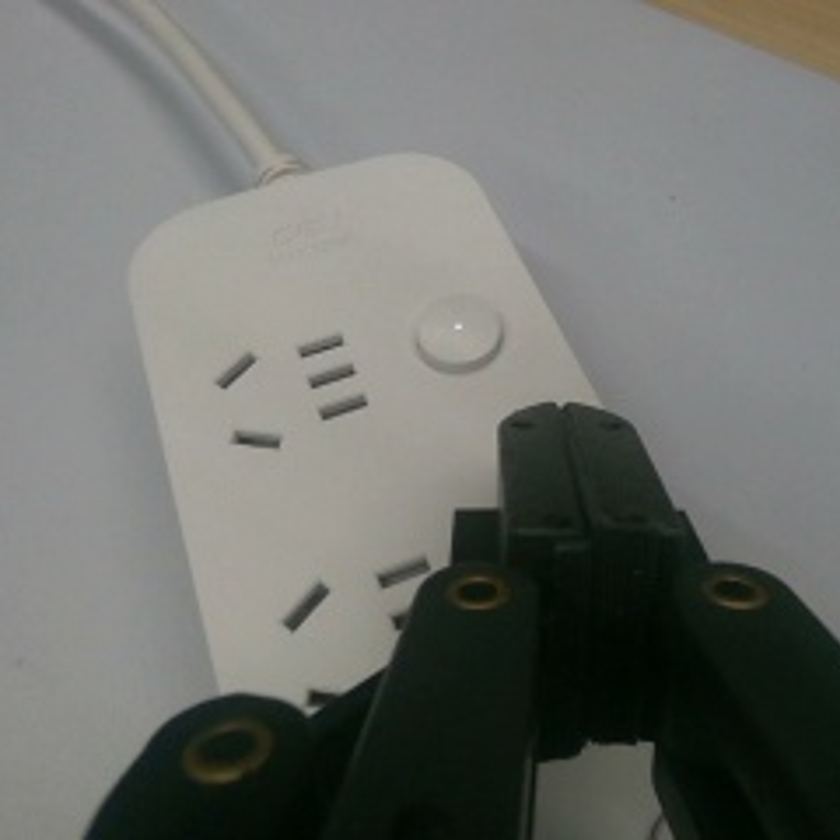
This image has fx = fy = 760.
The photo places the round button at a depth of 12.8 centimeters.
The round button measures 1.4 centimeters across.
The estimated distance from the round button at 460,323 to the white power strip at 351,337 is 1.8 centimeters.
